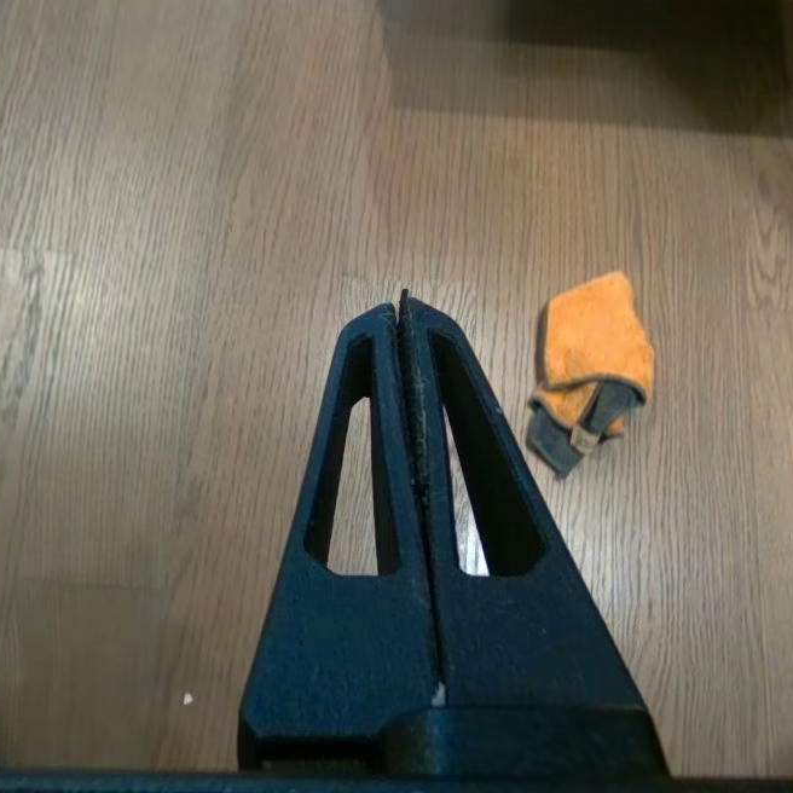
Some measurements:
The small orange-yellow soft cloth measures 4 inches across.
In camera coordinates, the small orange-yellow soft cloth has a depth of 26 inches.
